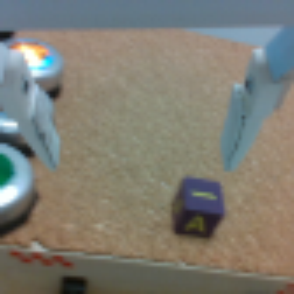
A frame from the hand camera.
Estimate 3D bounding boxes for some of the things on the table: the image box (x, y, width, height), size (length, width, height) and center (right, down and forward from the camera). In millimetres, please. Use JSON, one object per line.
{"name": "purple letter cube", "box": [172, 178, 52, 60], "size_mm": [37, 36, 35], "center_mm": [42, 53, 318]}

